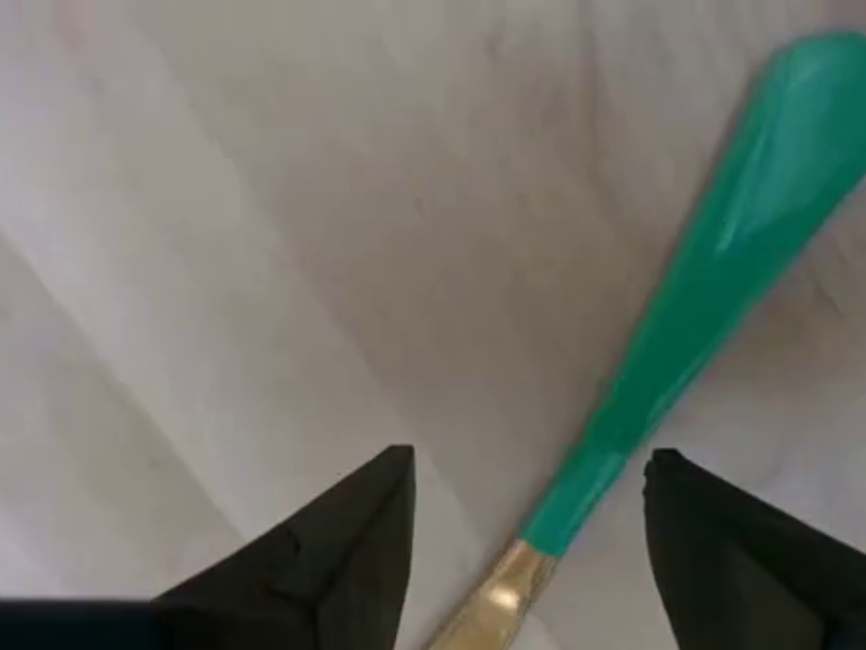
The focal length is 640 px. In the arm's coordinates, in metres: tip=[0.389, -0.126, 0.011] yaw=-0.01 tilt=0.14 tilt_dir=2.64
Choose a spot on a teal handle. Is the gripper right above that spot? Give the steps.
Teal handle: at (827, 108)
Going straight down, the gripper lands at: (536, 428)
Offset right in the image ≈ 0.044 m
Offset up in the image ≈ 0.058 m
Image right, in the arm's axes = (cos(yaw), sin(yaw)) = (cos(-0.01), sin(-0.01)) = (1.000, -0.010)
Image up, in the arm's axes = (-sin(yaw), cos(yaw)) = (0.010, 1.000)
Move = offset right · image right + offset up · image up = 0.044 · (1.000, -0.010) + 0.058 · (0.010, 1.000) = (0.045, 0.058) m
New position = tip + move = (0.389, -0.126) + (0.045, 0.058) = (0.434, -0.068) m
Length of the move = √(0.045² + 0.058²) = 0.073 m
Lined up (within 0.02 m)? 0.073 ≥ 0.02, so no
